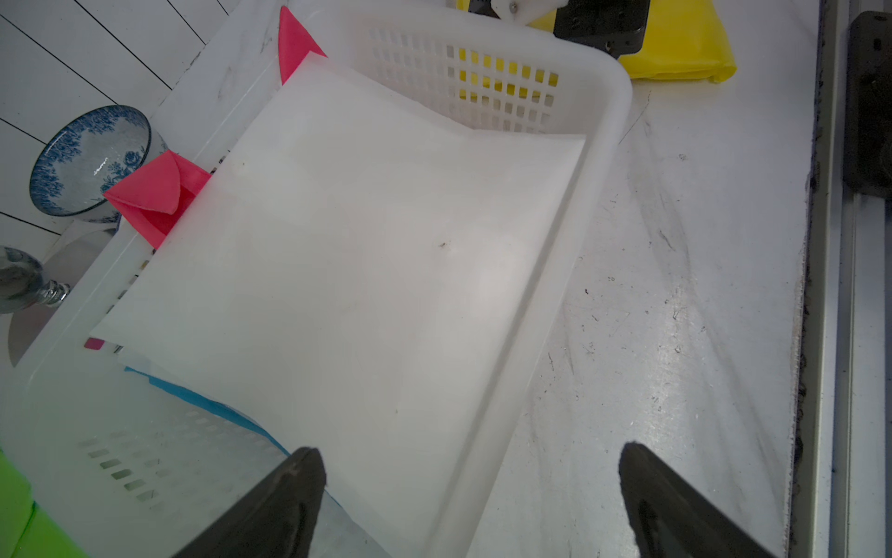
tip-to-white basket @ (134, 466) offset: left by 17.6 cm, then down by 7.4 cm, then forward by 4.7 cm
